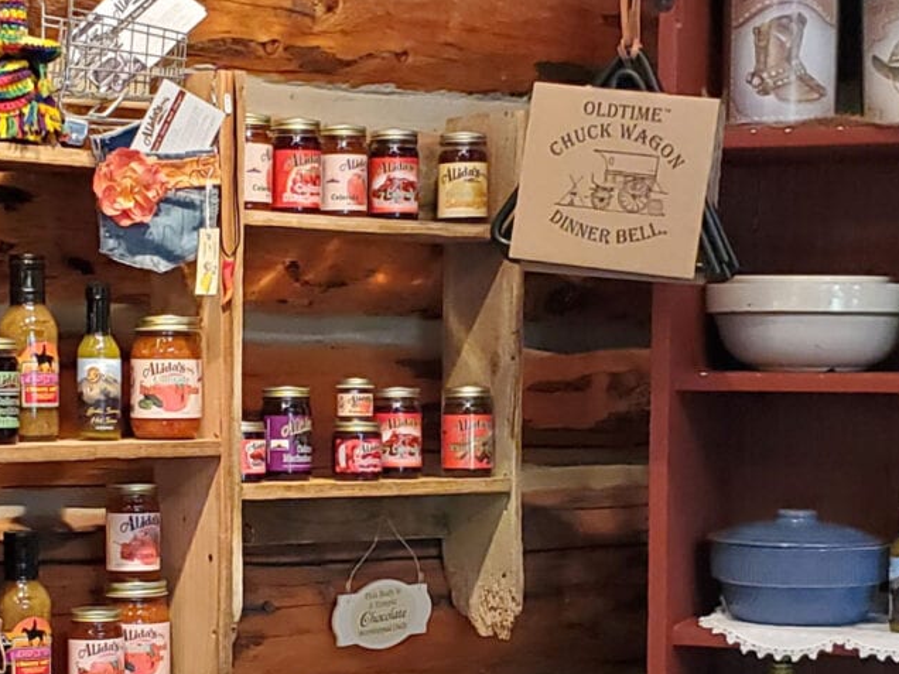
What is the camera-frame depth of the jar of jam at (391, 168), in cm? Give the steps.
Edges: (394, 129), (393, 218)
Physical span across the line of sight ≈ 11.2 cm
Span in the image = √((394 − 393)² + (218 − 129)²) = 89 px
Focal length ≈ 2140 px
Distance from the camera = focal length × physical span ÷ span in the image = 2140 × 11.2 ÷ 89 = 269.3 cm
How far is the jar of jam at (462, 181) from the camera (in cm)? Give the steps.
Edges: (462, 130), (462, 222)
Physical span across the line of sight ≈ 11.7 cm
Span in the image = 222 − 130 = 92 px
Distance from the camera = focal length × physical span ÷ span in the image = 2140 × 11.7 ÷ 92 = 272.2 cm
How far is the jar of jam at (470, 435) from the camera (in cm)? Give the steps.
Edges: (468, 385), (466, 475)
Physical span across the line of sight ≈ 11.8 cm
Span in the image = √((468 − 466)² + (475 − 385)²) = 90 px
Distance from the camera = focal length × physical span ÷ span in the image = 2140 × 11.8 ÷ 90 = 280.6 cm
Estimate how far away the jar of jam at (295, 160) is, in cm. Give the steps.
Edges: (296, 118), (295, 212)
Physical span across the line of sight ≈ 11.4 cm
Span in the image = √((296 − 295)² + (212 − 118)²) = 94 px
Distance from the camera = focal length × physical span ÷ span in the image = 2140 × 11.4 ÷ 94 = 259.5 cm
